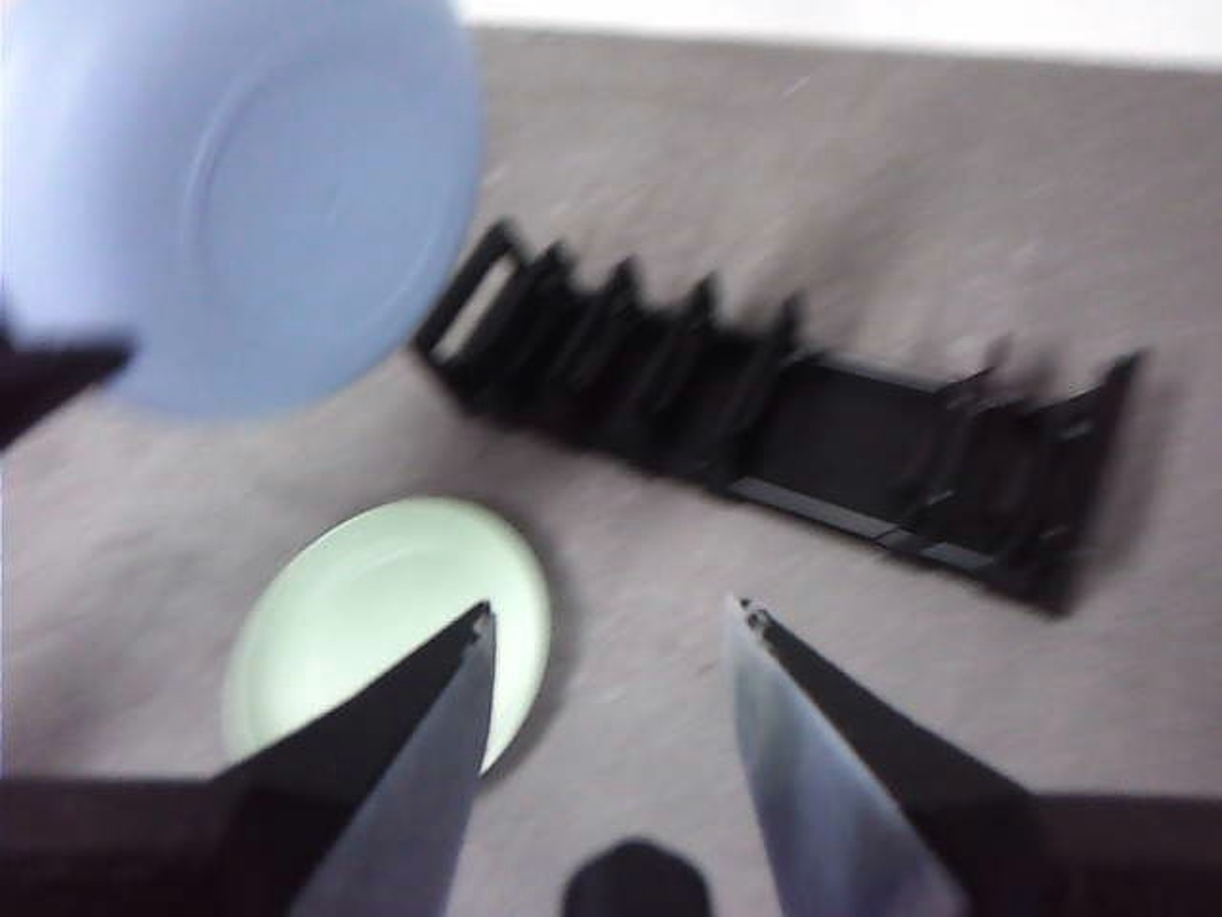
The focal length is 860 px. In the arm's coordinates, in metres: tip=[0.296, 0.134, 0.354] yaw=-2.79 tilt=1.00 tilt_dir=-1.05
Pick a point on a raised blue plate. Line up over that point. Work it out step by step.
Raised blue plate: pixel (239, 191)
Spot straight below the gripper: (795, 914)
Offset right in the picture ≈ -0.139 m
Offset up in the picture ≈ 0.178 m
Picture right, in the arm's axes = (cos(yaw), sin(yaw)) = (cos(-2.79), sin(-2.79)) = (-0.939, -0.344)
Picture up, in the arm's axes = (-sin(yaw), cos(yaw)) = (0.344, -0.939)
Move = offset right · picture right + offset up · picture up = -0.139 · (-0.939, -0.344) + 0.178 · (0.344, -0.939) = (0.192, -0.119) m
Goal = tip + move = (0.296, 0.134) + (0.192, -0.119) = (0.488, 0.015) m
Length of the move = √(0.192² + (-0.119)²) = 0.226 m
Lined up already (within 0.02 m)? 0.226 ≥ 0.02, so no
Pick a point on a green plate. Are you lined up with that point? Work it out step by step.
Green plate: pixel (384, 619)
Spot straight below the gripper: (795, 914)
Offset right in the picture ≈ -0.239 m
Offset up in the picture ≈ 0.168 m
Picture right, in the arm's axes = (cos(yaw), sin(yaw)) = (cos(-2.79), sin(-2.79)) = (-0.939, -0.344)
Picture up, in the arm's axes = (-sin(yaw), cos(yaw)) = (0.344, -0.939)
Move = offset right · picture right + offset up · picture up = -0.239 · (-0.939, -0.344) + 0.168 · (0.344, -0.939) = (0.282, -0.076) m
Goal = tip + move = (0.296, 0.134) + (0.282, -0.076) = (0.578, 0.058) m
Length of the move = √(0.282² + (-0.076)²) = 0.292 m
Lined up (within 0.02 m)? 0.292 ≥ 0.02, so no
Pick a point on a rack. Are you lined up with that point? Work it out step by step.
Rack: pixel (764, 402)
Spot straight below the gripper: (795, 914)
Offset right in the picture ≈ 0.012 m, ignoring height (the point only appears left of the landing spot because of the viewpoint)
Offset up in the picture ≈ 0.278 m
Picture right, in the arm's axes = (cos(yaw), sin(yaw)) = (cos(-2.79), sin(-2.79)) = (-0.939, -0.344)
Picture up, in the arm's axes = (-sin(yaw), cos(yaw)) = (0.344, -0.939)
Move = offset right · picture right + offset up · picture up = 0.012 · (-0.939, -0.344) + 0.278 · (0.344, -0.939) = (0.084, -0.265) m
Goal = tip + move = (0.296, 0.134) + (0.084, -0.265) = (0.380, -0.131) m
Length of the move = √(0.084² + (-0.265)²) = 0.278 m
Lined up (within 0.02 m)? 0.278 ≥ 0.02, so no
